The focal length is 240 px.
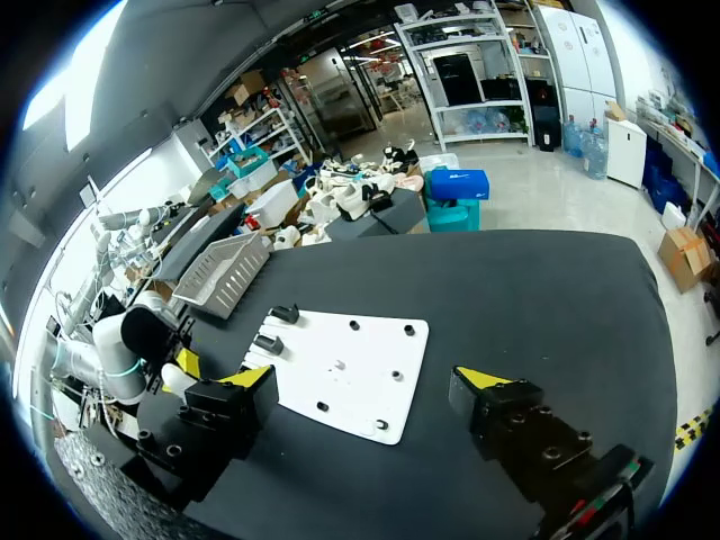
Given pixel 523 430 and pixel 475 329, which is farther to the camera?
pixel 475 329

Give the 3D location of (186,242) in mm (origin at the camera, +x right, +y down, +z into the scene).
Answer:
(-1452, -327, 1511)

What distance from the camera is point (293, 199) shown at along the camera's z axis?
1871 millimetres

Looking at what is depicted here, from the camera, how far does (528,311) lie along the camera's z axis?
0.247 metres

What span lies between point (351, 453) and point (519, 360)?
0.713 feet

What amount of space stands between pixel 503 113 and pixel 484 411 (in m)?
3.188

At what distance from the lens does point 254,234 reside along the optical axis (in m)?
0.560

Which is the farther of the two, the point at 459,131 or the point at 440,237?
the point at 459,131

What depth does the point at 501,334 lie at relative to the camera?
246 mm

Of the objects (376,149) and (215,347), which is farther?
(376,149)

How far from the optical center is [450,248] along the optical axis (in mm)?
372

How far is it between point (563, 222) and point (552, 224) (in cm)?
9.7

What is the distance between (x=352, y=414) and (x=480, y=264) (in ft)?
0.893

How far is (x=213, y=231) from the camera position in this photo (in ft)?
4.026

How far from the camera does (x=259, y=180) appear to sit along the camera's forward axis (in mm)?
2319

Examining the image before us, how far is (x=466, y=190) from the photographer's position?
3.710ft

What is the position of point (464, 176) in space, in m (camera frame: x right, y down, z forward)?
(0.549, -0.590, 1.138)

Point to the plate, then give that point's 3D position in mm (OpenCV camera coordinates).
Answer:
(349,361), at (-20, 104, 298)
